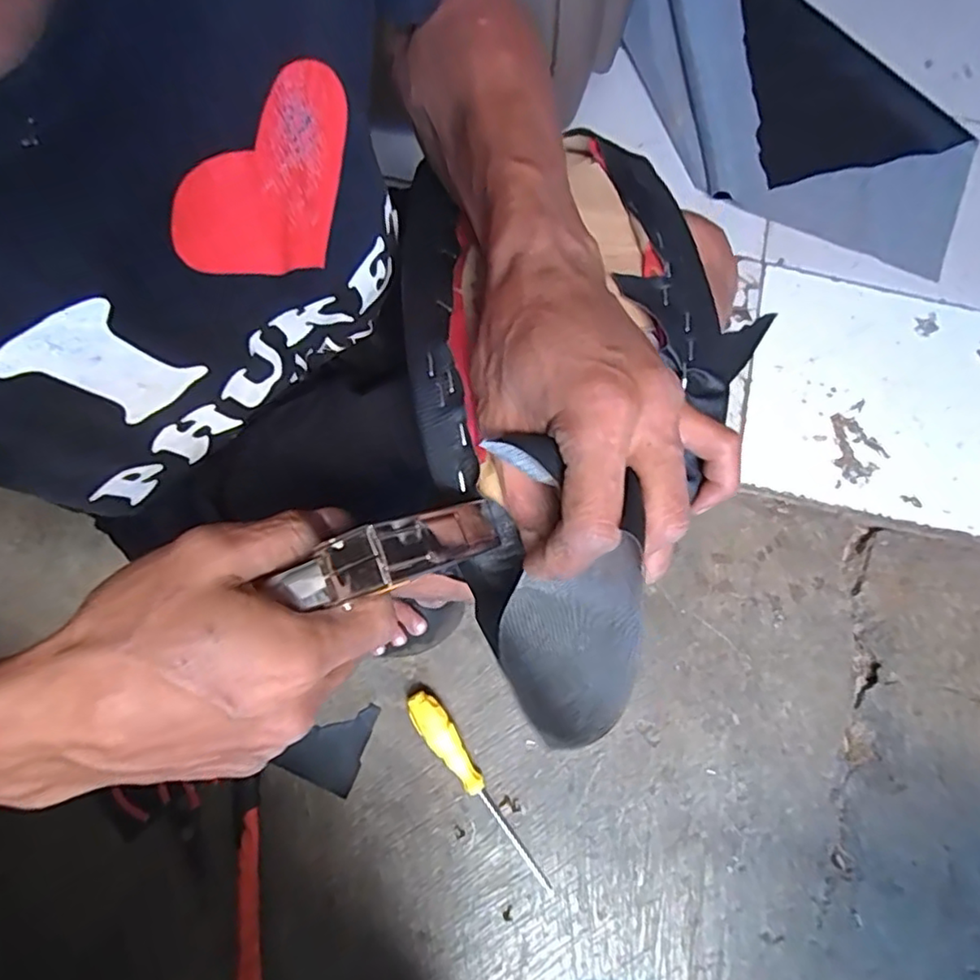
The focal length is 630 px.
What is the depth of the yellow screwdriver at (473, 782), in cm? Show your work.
Edge pixels: (414, 689), (551, 894)
Physical size parallel to the image plane: about 23.7 cm
Size in pixels = sqrt((551 - 414)^2 + (894 - 689)^2) = 247 px
Depth = focal length * physical size / size in pixels = 630 * 23.7 / 247 = 60.4 cm
